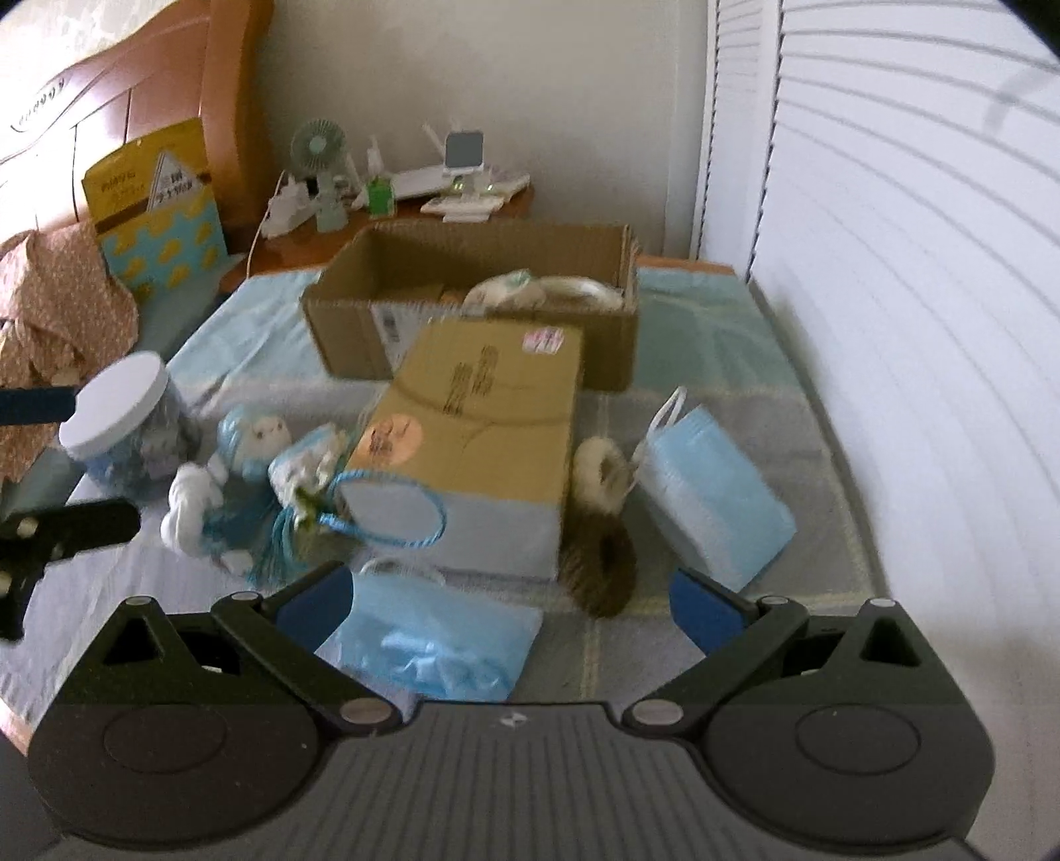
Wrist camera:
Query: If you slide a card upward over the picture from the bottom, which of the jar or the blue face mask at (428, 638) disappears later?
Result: the jar
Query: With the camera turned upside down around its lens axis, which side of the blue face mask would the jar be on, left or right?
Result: right
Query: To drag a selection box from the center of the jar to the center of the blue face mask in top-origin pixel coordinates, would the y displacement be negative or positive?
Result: positive
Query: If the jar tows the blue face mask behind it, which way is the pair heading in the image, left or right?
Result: left
